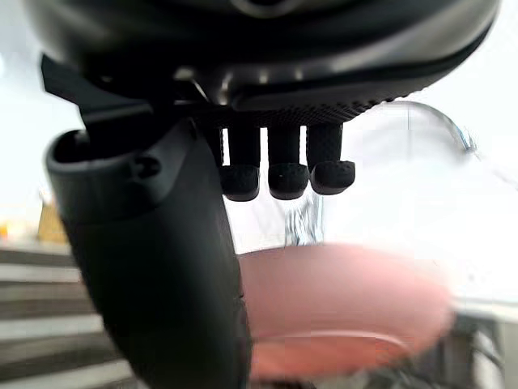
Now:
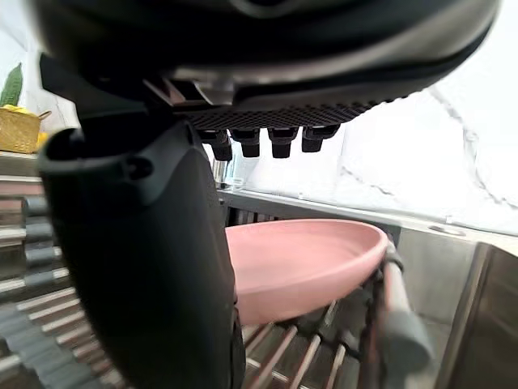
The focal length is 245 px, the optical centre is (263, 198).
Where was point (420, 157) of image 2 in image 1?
[497, 238]
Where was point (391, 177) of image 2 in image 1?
[469, 261]
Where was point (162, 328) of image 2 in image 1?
on the gripper
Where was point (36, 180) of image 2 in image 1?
hidden
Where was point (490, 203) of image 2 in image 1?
out of view
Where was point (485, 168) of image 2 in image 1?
out of view
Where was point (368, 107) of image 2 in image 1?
on the gripper
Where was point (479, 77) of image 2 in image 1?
out of view
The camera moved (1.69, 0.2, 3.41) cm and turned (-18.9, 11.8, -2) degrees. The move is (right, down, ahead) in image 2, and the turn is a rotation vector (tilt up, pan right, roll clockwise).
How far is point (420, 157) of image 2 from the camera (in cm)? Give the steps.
Same point in image 1: (497, 238)
Lens distortion: small
Without the rotation = (497, 238) rotated by (18.9, -11.8, 2) degrees = (415, 162)
Shift in x = 415 - 420 = -5 px, too small to triangulate
Estimated depth ≈ 33.8 cm
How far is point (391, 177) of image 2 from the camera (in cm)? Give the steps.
Same point in image 1: (469, 261)
Lens distortion: small
Without the rotation = (469, 261) rotated by (18.9, -11.8, 2) degrees = (390, 181)
Shift in y = 181 - 177 = 4 px, too small to triangulate
Estimated depth ≈ 35.5 cm
